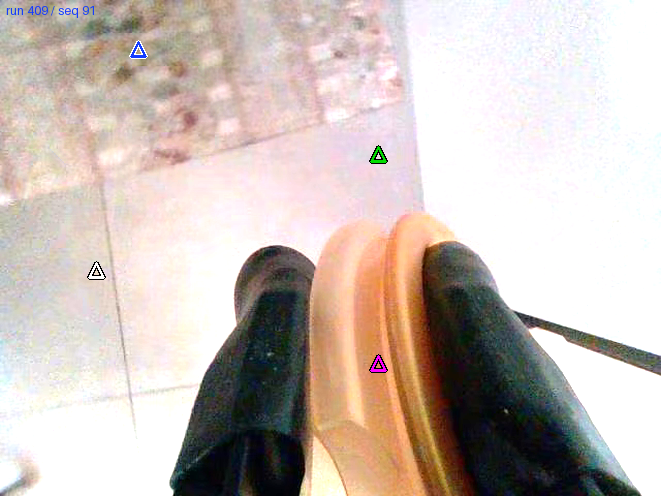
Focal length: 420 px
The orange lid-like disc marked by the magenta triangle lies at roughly 6.6 cm from the camera.
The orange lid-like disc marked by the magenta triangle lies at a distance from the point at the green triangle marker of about 62.2 cm.
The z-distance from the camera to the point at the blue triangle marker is 61.6 cm.
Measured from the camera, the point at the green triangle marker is 66.3 cm away.
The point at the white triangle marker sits 65.2 cm from the camera.
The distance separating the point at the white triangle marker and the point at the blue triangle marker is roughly 33.9 cm.
